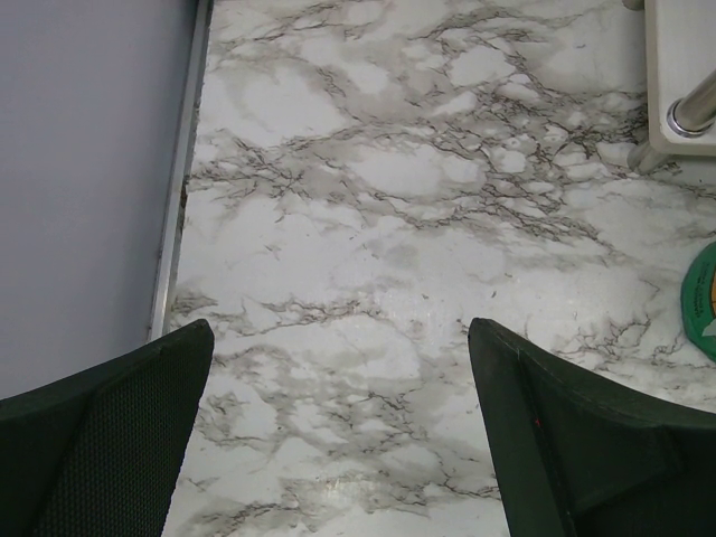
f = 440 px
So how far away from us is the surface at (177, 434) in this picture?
~4.7 in
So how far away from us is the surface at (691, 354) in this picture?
~13.0 in
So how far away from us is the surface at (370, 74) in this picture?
~16.1 in
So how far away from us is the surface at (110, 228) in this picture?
~14.1 in
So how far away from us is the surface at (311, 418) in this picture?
~13.8 in
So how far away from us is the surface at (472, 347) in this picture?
~5.8 in
